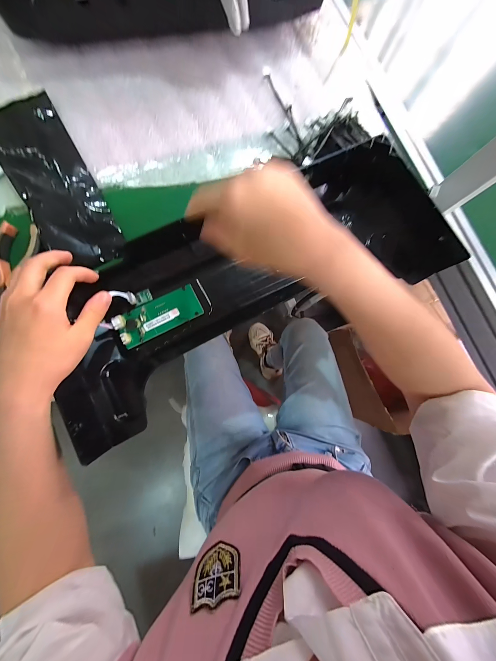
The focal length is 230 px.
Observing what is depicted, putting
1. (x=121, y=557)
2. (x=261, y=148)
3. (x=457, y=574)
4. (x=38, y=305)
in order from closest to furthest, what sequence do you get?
1. (x=457, y=574)
2. (x=38, y=305)
3. (x=261, y=148)
4. (x=121, y=557)

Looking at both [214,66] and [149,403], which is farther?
[149,403]

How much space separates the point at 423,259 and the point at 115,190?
453mm

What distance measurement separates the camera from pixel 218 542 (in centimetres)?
23.5

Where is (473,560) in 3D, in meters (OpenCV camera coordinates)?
(0.146, 0.149, 0.151)

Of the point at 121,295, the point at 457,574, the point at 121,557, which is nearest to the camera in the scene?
the point at 457,574

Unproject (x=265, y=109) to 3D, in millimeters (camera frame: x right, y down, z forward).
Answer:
(28, -364, 385)

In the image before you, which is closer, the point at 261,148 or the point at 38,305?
the point at 38,305

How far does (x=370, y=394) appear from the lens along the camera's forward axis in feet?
2.849

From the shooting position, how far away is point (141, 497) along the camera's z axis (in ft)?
3.136

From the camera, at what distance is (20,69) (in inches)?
14.15

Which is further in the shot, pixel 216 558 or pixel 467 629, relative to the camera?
pixel 216 558

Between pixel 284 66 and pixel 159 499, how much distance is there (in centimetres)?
135.9

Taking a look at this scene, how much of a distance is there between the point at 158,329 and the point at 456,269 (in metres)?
0.526

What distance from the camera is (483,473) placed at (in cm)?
18.2

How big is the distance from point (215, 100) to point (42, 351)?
44.8cm

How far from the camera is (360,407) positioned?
2.979 ft

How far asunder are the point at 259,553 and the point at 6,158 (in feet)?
1.850

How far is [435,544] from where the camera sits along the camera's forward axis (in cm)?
16.9

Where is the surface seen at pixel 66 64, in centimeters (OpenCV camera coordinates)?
(-27.7, -40.6, 35.8)

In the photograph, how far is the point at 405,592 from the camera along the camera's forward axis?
0.148m

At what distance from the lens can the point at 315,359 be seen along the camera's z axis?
57.7 cm

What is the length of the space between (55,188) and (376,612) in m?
0.520
